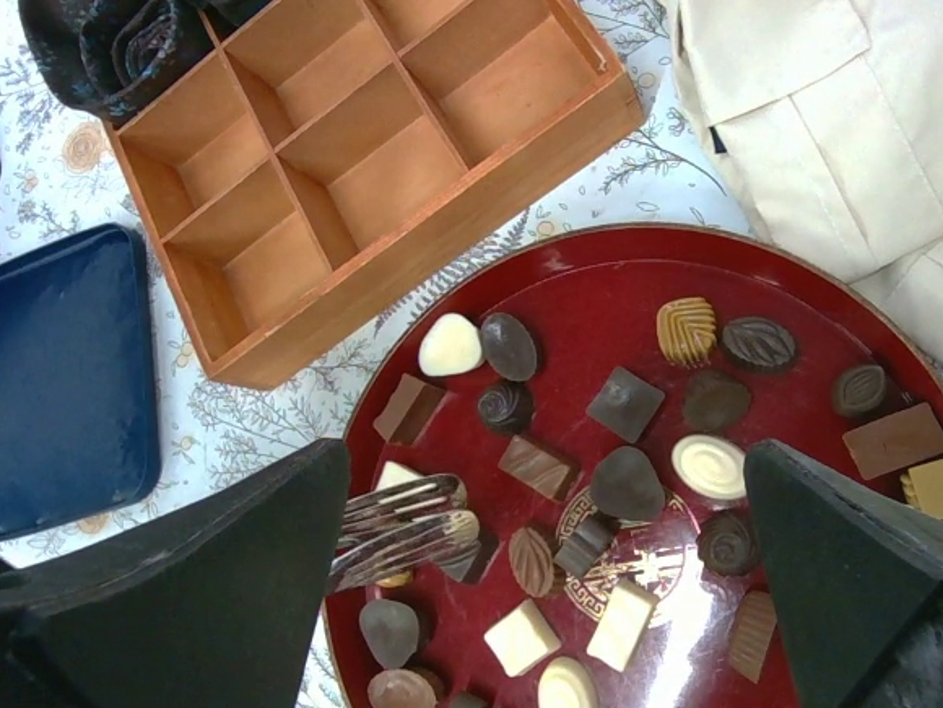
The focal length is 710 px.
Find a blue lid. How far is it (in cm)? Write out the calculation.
Location: (43, 430)
Endpoints: (27, 252), (48, 527)
Span in the image = √((48 - 27)² + (527 - 252)²) = 276 px
Physical span ≈ 19.0 cm
Distance from the camera = focal length · physical span / span in the image = 710 · 19.0 / 276 = 48.9 cm
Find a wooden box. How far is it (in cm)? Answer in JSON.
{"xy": [415, 93], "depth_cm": 35.7}
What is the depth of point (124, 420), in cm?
43.2
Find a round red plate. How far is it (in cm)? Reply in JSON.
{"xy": [587, 284], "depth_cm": 35.0}
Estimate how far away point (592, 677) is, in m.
0.318
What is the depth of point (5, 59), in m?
0.531
